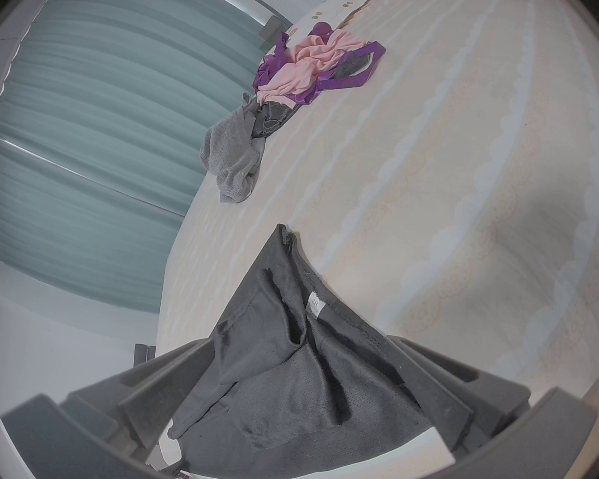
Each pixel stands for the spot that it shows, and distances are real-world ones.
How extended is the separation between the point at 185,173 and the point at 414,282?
1.72 metres

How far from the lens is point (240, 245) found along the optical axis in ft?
1.03

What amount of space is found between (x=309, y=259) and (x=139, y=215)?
187.9cm

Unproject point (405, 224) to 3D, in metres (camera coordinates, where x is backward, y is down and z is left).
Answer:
(-0.127, -0.012, -0.078)

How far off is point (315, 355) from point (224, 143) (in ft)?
1.37

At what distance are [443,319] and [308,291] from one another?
0.362 ft

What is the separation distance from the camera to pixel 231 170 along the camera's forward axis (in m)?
0.34

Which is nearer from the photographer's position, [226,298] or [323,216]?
[323,216]

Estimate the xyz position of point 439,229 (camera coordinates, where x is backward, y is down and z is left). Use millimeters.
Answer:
(-107, -7, -94)

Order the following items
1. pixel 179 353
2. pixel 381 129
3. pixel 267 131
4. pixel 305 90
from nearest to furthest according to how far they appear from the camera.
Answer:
pixel 179 353 → pixel 381 129 → pixel 305 90 → pixel 267 131

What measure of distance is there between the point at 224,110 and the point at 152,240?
1.37 meters

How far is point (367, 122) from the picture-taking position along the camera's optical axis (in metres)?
0.19

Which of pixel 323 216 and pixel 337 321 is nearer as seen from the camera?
pixel 337 321

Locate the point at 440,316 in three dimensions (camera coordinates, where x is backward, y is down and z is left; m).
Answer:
(-0.090, 0.045, -0.084)

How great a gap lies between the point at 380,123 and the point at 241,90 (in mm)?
1516

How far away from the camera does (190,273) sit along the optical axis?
0.54 meters

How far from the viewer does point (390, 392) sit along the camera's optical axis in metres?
0.08

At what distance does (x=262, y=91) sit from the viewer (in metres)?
0.38

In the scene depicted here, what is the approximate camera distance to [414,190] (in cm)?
12.9

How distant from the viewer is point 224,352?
0.707 feet

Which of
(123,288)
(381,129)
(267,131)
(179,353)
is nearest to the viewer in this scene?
(179,353)

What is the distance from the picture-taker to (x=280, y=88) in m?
0.34

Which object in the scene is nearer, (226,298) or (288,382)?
(288,382)
